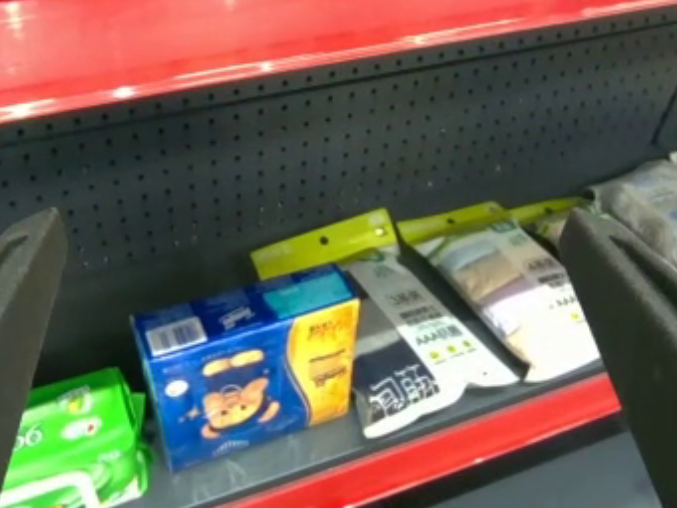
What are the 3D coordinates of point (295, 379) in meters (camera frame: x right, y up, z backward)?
(-0.033, -0.098, -0.506)

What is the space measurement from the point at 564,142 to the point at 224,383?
532 millimetres

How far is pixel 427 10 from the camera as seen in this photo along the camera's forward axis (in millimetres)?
260

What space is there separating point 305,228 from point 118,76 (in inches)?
19.14

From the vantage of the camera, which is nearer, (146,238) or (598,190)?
(146,238)

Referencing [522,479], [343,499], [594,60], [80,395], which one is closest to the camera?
[80,395]

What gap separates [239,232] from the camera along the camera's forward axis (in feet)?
2.191

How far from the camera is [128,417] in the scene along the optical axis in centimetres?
44.4

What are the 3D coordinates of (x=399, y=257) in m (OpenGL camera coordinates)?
(0.064, -0.005, -0.698)

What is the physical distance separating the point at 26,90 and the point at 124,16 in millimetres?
41

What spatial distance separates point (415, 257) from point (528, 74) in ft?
0.746

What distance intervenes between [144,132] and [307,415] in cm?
28.4

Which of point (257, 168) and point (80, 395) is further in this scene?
point (257, 168)

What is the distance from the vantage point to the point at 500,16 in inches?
10.80

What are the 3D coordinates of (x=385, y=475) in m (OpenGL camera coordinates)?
(0.040, -0.191, -0.563)

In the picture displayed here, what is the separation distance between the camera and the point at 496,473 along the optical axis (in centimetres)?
96.8

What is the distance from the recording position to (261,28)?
0.772ft

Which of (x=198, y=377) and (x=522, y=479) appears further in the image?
(x=522, y=479)

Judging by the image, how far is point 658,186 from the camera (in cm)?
78.4

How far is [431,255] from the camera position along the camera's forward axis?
0.715 meters

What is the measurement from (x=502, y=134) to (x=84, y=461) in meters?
0.553

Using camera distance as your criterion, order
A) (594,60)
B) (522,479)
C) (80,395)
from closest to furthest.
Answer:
(80,395) → (594,60) → (522,479)

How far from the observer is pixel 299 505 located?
0.539 m
